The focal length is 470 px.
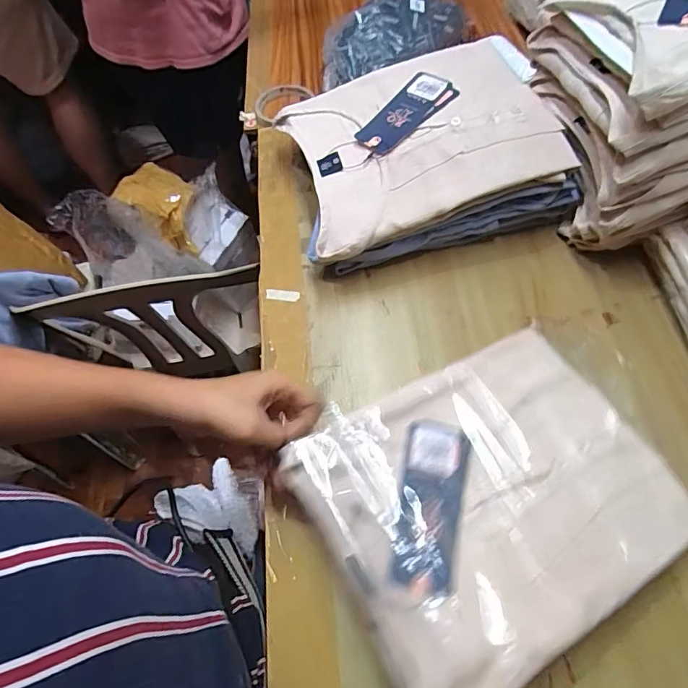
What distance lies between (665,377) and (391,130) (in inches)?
14.19

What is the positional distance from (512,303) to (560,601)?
27.0cm

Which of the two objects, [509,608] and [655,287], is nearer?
[509,608]

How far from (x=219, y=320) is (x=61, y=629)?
908 millimetres

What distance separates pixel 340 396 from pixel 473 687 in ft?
0.776

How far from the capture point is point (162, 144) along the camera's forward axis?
1.848 metres

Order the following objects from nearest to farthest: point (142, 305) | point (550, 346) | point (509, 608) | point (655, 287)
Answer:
point (509, 608) → point (550, 346) → point (655, 287) → point (142, 305)

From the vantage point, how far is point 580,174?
1.609 feet

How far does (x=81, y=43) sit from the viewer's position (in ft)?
4.286

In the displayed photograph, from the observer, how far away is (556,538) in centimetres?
34.2

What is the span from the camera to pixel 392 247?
1.587ft

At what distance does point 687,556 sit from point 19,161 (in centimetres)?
188.9

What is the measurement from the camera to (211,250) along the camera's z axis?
87.0 cm

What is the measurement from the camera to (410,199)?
46.0 centimetres

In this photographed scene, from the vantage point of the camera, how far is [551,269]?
0.504 m

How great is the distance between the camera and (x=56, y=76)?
1.213 metres

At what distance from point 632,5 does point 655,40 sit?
6.0 cm

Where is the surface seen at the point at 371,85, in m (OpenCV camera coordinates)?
(0.031, -0.285, 0.519)

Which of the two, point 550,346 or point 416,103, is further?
point 416,103

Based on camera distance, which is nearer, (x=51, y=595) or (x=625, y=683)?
(x=51, y=595)

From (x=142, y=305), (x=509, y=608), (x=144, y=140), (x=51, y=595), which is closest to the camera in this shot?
(x=51, y=595)

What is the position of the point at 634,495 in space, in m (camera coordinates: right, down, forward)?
(0.223, 0.116, 0.362)

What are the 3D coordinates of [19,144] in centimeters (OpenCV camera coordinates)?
(-107.7, -66.2, 156.6)
